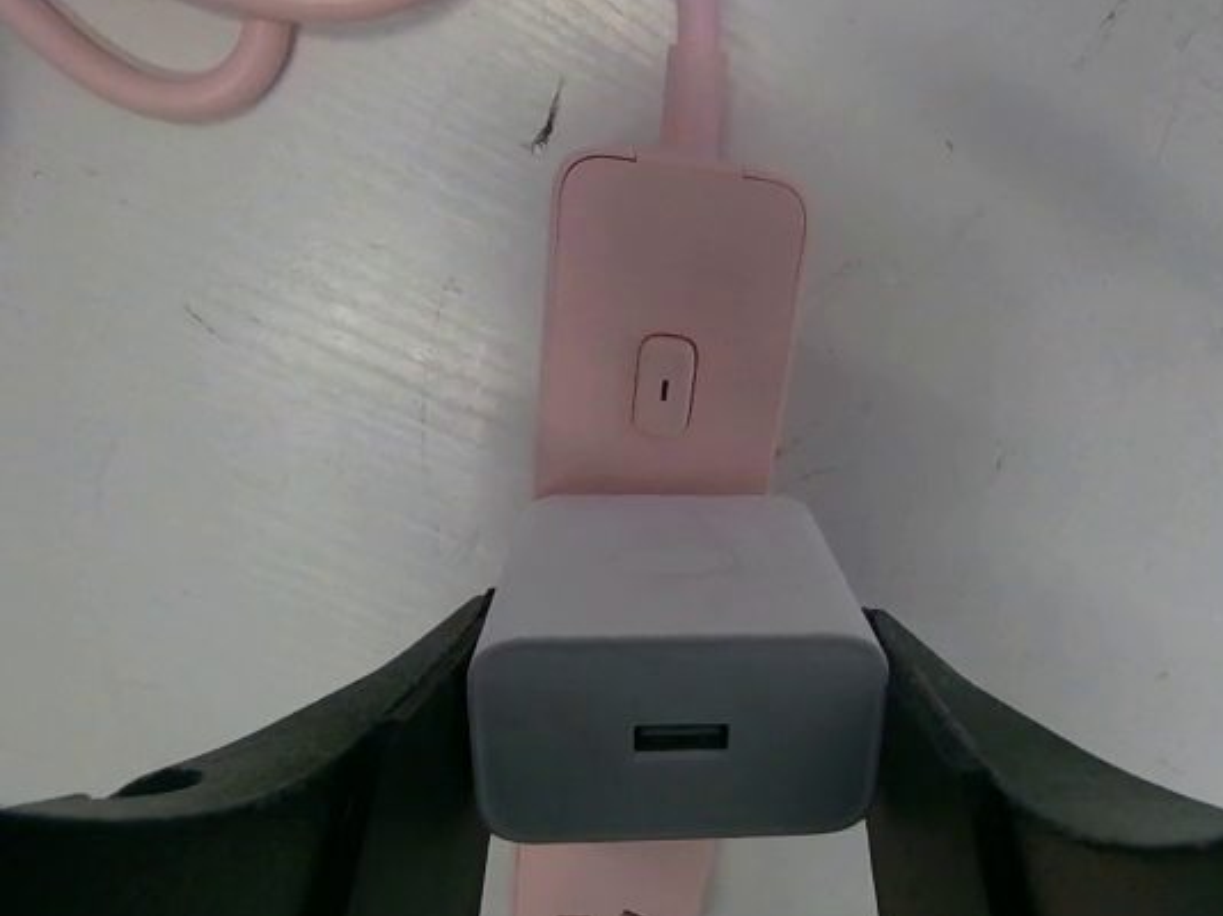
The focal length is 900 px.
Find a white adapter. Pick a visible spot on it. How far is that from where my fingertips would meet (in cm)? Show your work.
Where the fingertips would meet: pixel (694, 623), depth ≈ 14.9 cm
White adapter: pixel (679, 669), depth ≈ 11.2 cm
Ahead = object depth - fingertip depth = 11.2 - 14.9 = -3.7 cm
Right of the fingertips ≈ 0.0 cm
Down from the fingertips ≈ 0.1 cm
Total distance = √(ahead² + right² + down²) = √((-3.7)² + 0.0² + 0.1²) = 3.7 cm
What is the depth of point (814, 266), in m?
0.179
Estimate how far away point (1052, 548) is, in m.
0.210
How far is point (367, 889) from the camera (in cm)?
8.1
